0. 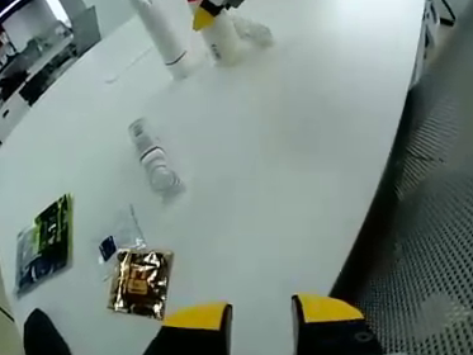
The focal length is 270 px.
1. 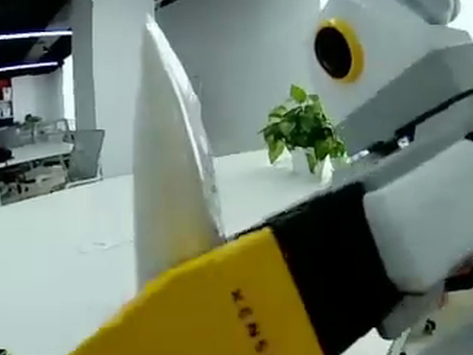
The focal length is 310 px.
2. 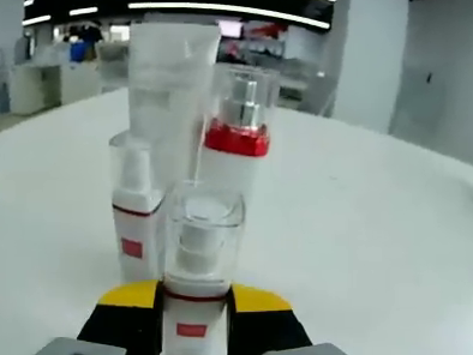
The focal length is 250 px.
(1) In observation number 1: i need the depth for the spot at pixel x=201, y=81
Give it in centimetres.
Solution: 360.5 centimetres
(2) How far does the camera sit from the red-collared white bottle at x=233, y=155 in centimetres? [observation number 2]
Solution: 14.1 centimetres
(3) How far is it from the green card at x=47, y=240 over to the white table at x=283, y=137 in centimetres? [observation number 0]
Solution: 34.4 centimetres
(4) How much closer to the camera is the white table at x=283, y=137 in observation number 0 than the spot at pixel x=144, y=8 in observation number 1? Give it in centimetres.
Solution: 261.3 centimetres
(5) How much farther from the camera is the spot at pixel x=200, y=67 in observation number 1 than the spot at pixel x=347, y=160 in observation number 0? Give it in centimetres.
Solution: 335.5 centimetres
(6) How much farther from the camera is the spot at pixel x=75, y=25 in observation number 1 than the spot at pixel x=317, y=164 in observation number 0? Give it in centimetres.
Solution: 259.5 centimetres
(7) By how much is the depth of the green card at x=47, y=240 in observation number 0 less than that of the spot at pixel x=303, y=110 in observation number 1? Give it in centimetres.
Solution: 91.4 centimetres
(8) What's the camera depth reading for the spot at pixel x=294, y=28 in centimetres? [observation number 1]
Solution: 272.8 centimetres
